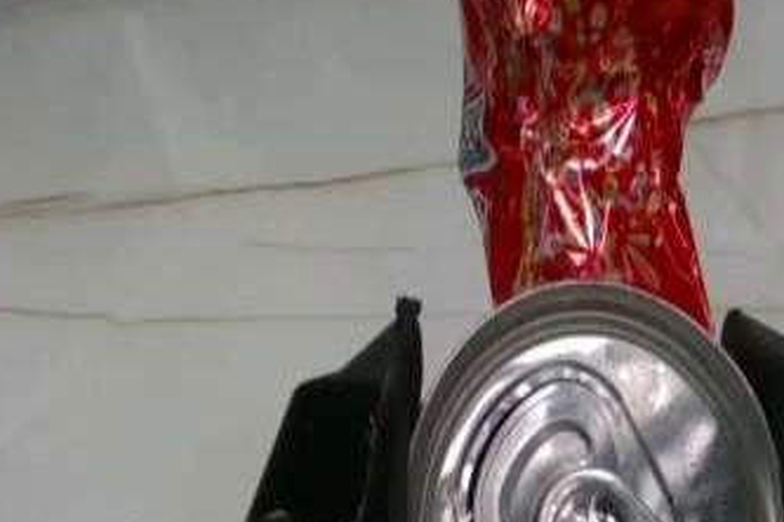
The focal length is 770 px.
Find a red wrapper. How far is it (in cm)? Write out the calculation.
Pixel: (599, 17)
Endpoints: (464, 101), (685, 117)
Size in the image = √((685 − 464)² + (117 − 101)²) = 222 px
Real size ≈ 4.4 cm
Distance from the camera = focal length × real size / size in the image = 770 × 4.4 / 222 = 15.3 cm
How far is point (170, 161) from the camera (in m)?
0.465
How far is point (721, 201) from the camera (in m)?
0.317
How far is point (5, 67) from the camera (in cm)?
68.2
